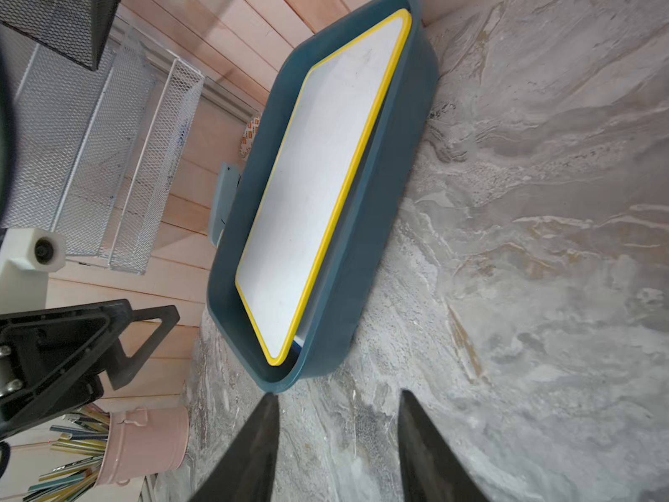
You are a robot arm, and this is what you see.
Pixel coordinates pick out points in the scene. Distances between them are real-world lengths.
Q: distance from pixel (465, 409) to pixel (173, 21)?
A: 0.610 m
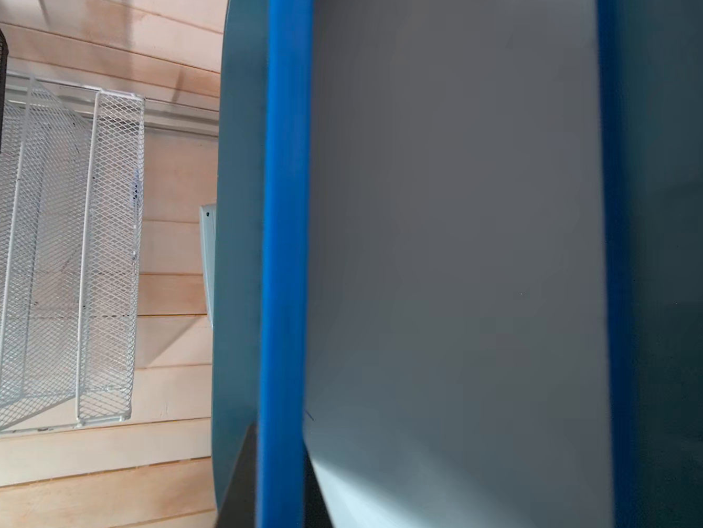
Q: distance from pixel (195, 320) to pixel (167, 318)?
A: 0.038 m
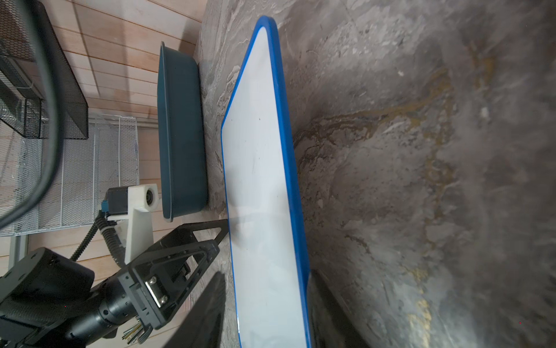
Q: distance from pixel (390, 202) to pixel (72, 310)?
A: 0.320 m
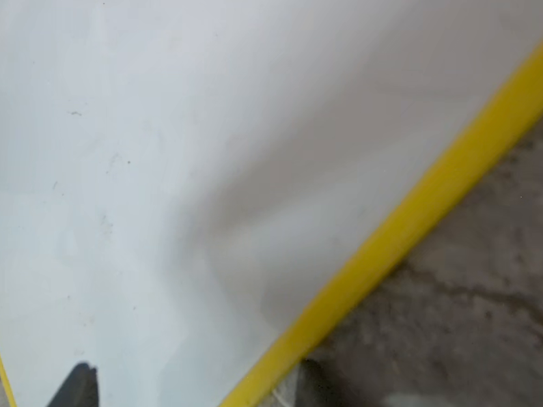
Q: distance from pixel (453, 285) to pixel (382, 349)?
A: 0.019 m
